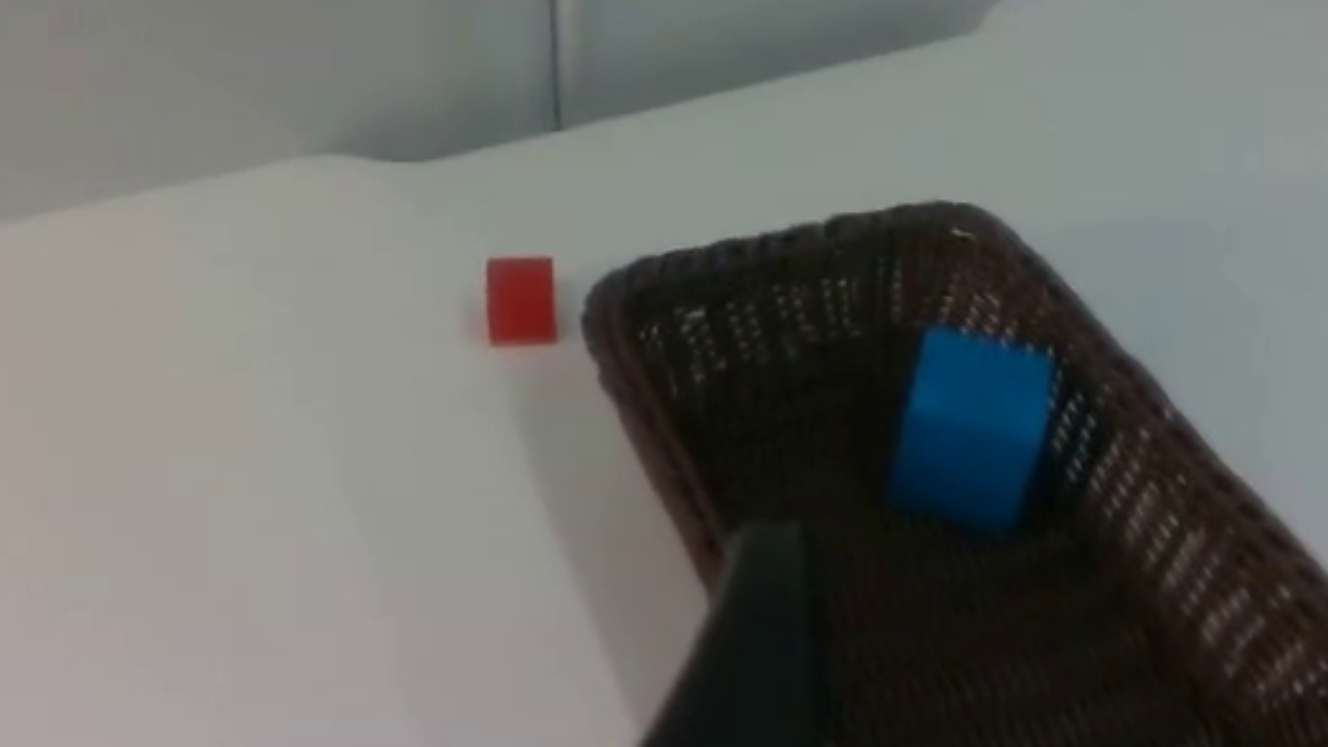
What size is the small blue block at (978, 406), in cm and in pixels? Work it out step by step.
Physical size ≈ 6.8 cm
Edge pixels: (951, 517), (994, 343)
Apparent size = √((994 - 951)² + (517 - 343)²) = 179 px
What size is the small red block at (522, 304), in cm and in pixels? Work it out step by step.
Physical size ≈ 3.8 cm
Edge pixels: (522, 257), (522, 343)
Apparent size = 343 - 257 = 86 px
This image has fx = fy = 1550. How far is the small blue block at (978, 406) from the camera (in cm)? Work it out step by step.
Depth = focal length × physical size / apparent size = 1550 × 6.8 / 179 = 58.9 cm
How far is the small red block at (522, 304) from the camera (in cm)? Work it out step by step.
Depth = focal length × physical size / apparent size = 1550 × 3.8 / 86 = 68.5 cm
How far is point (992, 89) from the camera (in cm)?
86.9
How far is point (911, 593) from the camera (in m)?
0.565
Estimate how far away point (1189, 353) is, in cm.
69.4
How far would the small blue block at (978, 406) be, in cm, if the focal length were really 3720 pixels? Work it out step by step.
Depth = focal length × physical size / apparent size = 3720 × 6.8 / 179 = 141.3 cm
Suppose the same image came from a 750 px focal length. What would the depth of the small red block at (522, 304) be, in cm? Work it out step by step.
Depth = focal length × physical size / apparent size = 750 × 3.8 / 86 = 33.1 cm
